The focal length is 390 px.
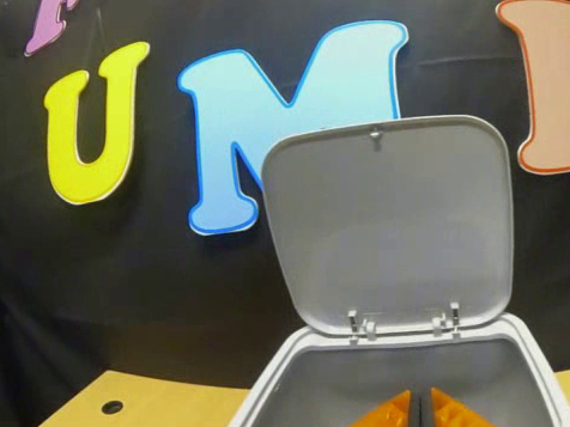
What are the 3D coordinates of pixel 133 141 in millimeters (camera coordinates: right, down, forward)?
(-269, -135, 612)

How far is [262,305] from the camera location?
58.4 cm

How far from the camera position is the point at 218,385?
0.68m

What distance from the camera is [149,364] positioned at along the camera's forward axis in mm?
718

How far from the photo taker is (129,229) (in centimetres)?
64.1

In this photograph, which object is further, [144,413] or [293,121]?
[144,413]

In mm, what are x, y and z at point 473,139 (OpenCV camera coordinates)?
(127, -61, 237)

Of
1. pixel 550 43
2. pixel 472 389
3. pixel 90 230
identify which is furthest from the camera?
pixel 90 230

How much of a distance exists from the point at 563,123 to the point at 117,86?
722mm

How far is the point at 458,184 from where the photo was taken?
0.821 feet

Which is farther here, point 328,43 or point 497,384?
point 328,43

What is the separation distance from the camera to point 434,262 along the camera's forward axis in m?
0.27

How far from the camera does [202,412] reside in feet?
1.99

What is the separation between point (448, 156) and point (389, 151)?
0.138ft

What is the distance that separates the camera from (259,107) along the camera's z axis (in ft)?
1.71

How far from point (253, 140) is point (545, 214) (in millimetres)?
426

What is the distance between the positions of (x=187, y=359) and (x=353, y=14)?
71.2 centimetres

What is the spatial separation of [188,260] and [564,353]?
0.64 metres

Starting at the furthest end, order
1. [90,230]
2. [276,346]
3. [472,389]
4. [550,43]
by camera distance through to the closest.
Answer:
[90,230] → [276,346] → [550,43] → [472,389]

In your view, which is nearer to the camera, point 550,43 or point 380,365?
point 380,365

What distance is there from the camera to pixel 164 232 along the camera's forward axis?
61.7 cm

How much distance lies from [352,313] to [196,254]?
1.159 ft

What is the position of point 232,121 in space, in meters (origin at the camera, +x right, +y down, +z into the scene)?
(-0.081, -0.147, 0.537)
